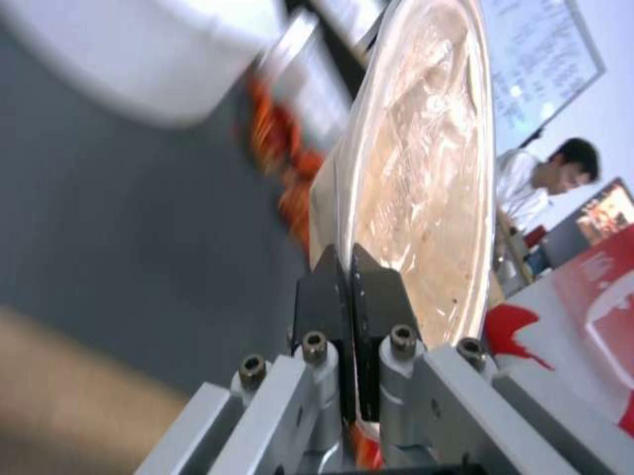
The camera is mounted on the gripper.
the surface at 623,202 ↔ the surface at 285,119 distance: 160 centimeters
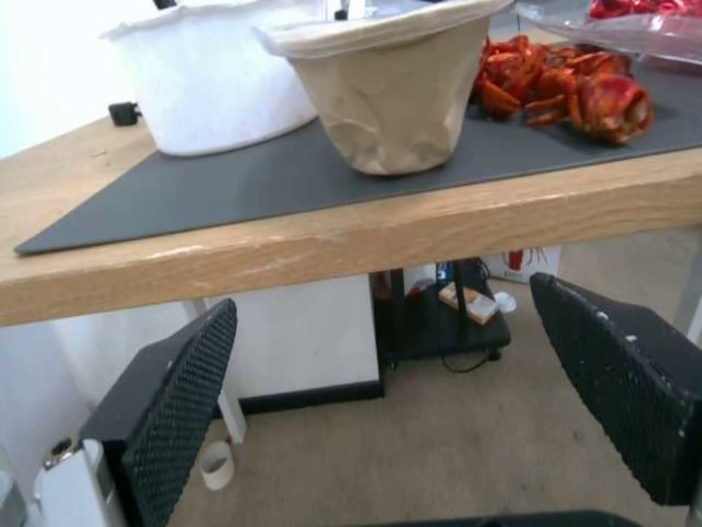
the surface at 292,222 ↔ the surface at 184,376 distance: 11 centimeters
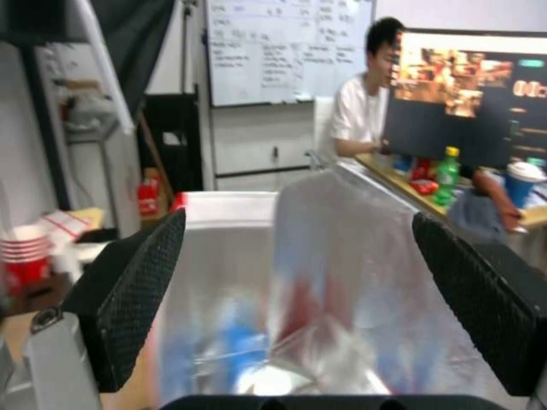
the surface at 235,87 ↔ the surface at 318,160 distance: 94 centimeters
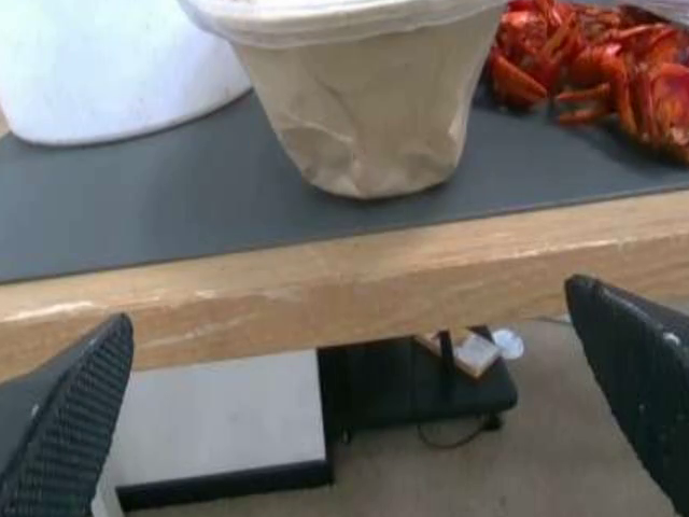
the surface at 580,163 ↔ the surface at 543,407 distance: 109 centimeters
